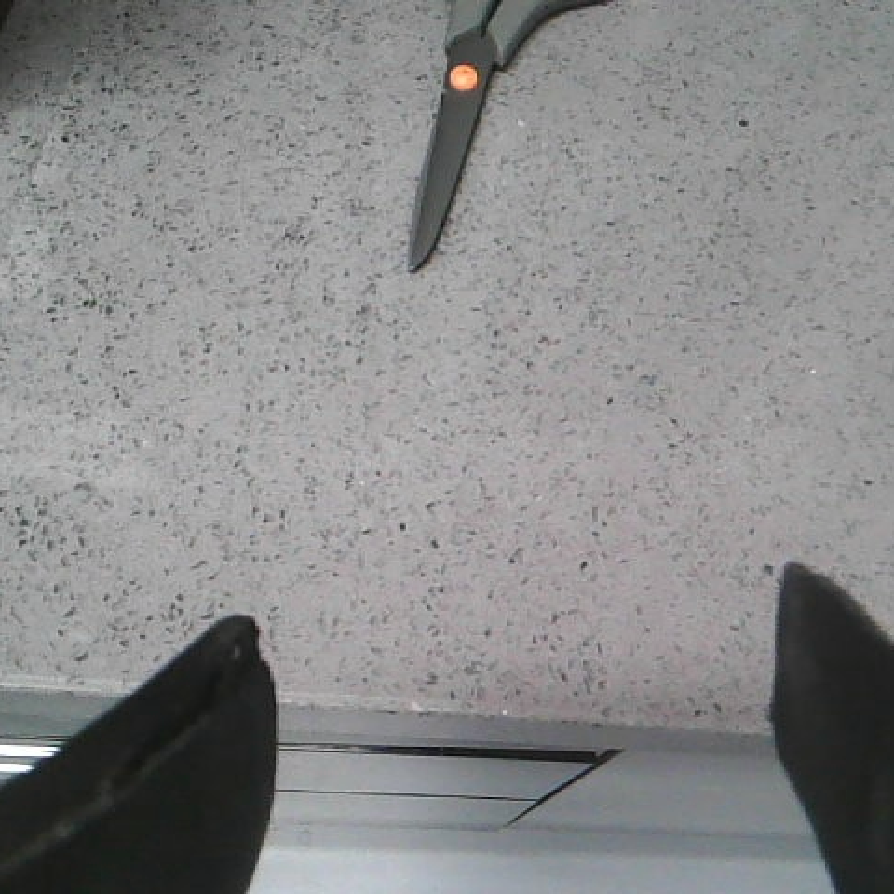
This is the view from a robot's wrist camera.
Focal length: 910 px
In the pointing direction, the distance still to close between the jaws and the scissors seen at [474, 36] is 26.2 cm.
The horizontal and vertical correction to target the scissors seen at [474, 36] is 1.9 cm to the left and 8.6 cm up.
